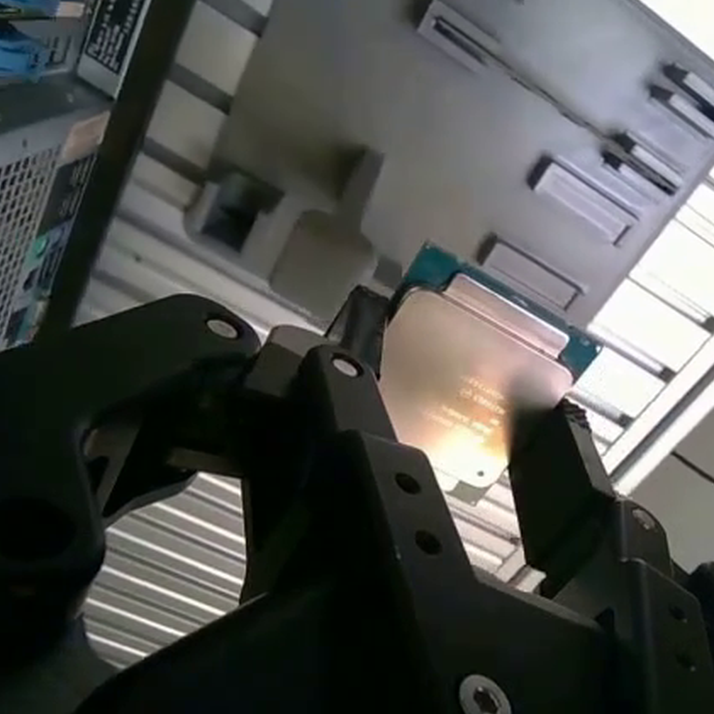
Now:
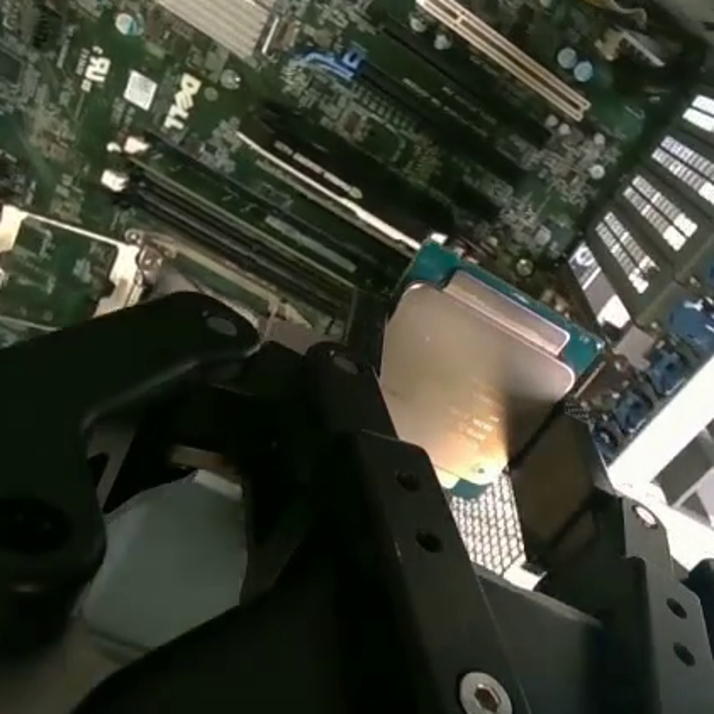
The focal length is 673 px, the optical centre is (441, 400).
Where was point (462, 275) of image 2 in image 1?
moved
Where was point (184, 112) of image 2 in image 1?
out of view
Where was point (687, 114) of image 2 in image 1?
out of view
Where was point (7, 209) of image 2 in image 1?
out of view
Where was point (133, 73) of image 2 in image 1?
out of view
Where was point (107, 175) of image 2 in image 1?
out of view
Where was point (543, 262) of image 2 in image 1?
out of view
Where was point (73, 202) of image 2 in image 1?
out of view
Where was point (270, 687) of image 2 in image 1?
on the gripper
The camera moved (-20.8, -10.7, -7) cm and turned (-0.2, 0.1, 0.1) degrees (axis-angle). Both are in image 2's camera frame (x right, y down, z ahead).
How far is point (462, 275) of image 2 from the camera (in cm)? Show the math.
Same point in image 1: it moved, so can't triangulate
Depth ~ 13.3 cm
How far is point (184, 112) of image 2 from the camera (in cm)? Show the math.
Same point in image 1: out of view, so can't triangulate
Depth ~ 30.8 cm
